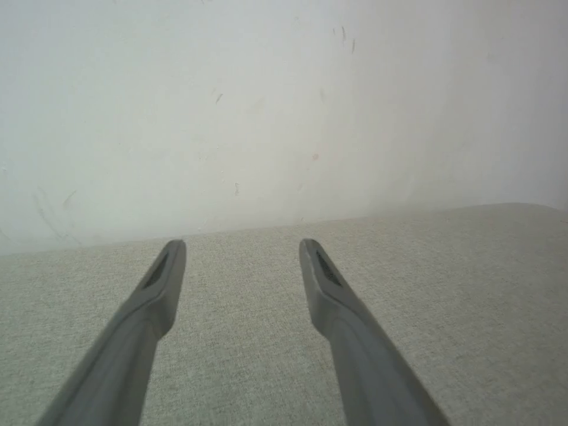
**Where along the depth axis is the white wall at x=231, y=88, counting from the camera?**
About 35.5 cm.

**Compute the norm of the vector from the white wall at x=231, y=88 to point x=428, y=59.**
About 29.9 cm.

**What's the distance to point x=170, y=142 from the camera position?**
About 36.1 cm.

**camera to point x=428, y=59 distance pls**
About 43.8 cm.

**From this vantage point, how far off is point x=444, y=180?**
About 58.4 cm.

